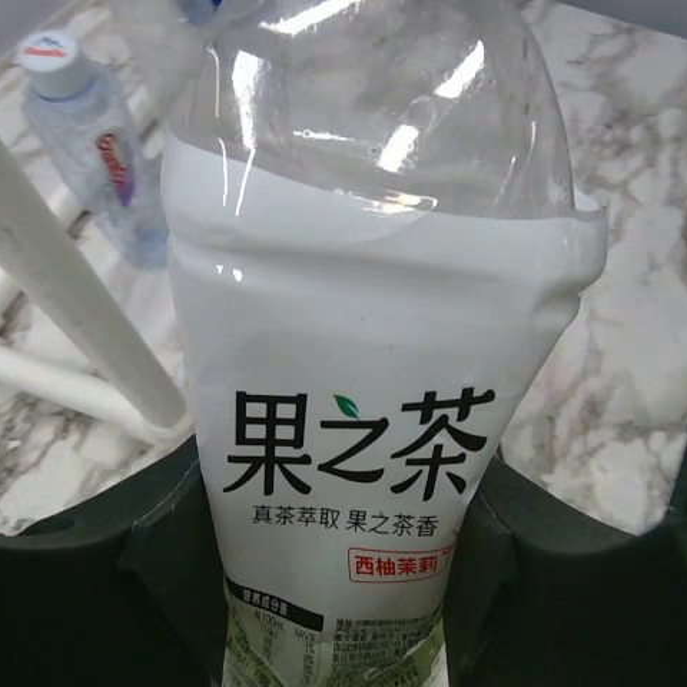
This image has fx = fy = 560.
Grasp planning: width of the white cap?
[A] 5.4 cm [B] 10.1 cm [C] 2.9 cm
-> C
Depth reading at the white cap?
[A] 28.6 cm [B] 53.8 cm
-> A
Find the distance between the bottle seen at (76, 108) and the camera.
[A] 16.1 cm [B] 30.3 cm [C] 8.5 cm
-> B
